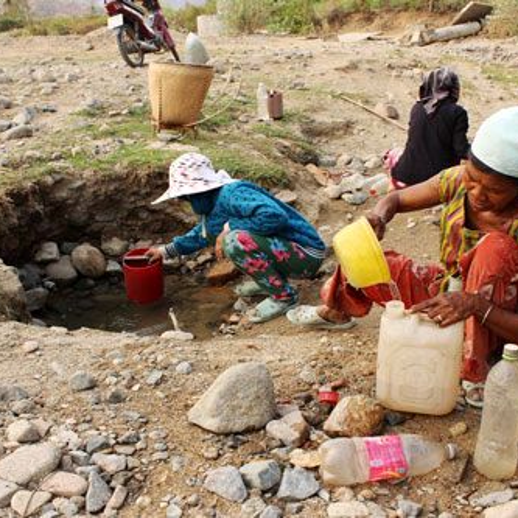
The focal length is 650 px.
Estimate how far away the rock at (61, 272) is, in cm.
479.7
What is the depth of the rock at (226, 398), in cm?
235.7
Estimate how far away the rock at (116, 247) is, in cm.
514.1
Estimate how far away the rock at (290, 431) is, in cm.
231.2
